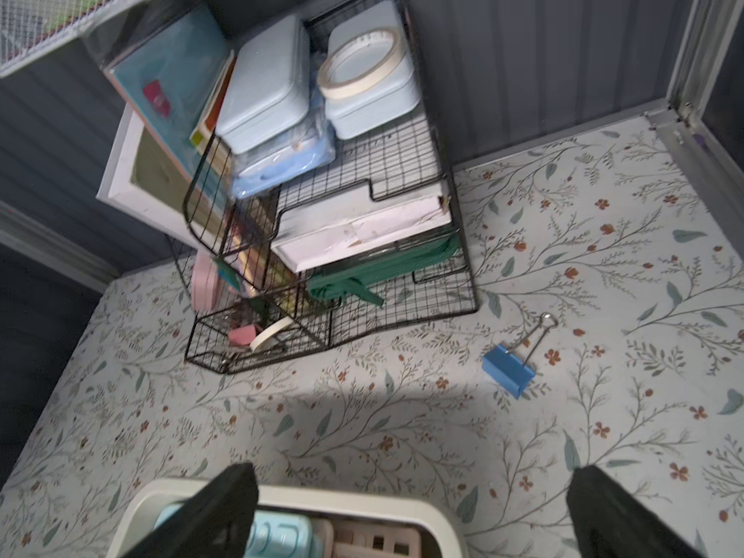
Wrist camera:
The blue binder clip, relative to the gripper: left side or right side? right
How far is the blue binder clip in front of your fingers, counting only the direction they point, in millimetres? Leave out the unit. 231
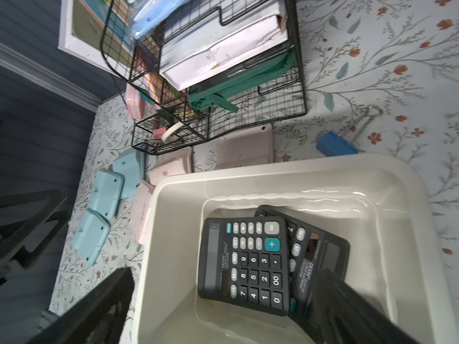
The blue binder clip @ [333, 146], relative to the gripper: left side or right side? right
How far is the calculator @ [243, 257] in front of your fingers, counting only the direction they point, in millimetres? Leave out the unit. 147
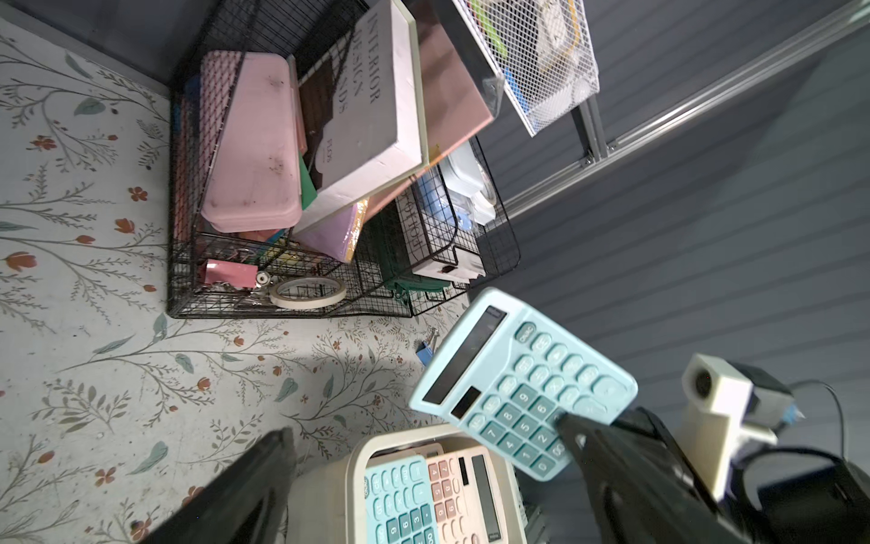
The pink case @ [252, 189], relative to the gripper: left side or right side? left
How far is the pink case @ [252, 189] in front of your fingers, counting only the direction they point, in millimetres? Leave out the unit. 243
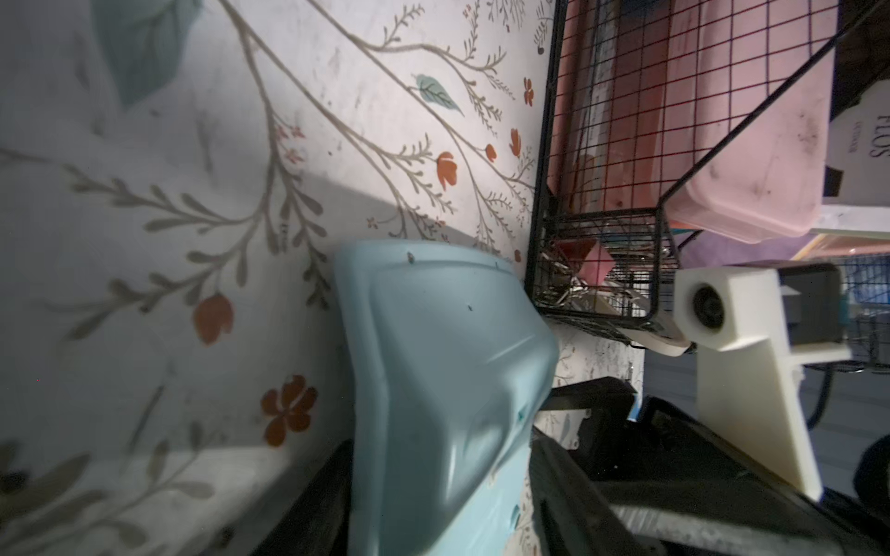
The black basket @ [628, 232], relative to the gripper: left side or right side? right
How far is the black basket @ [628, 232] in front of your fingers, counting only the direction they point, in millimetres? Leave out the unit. 127
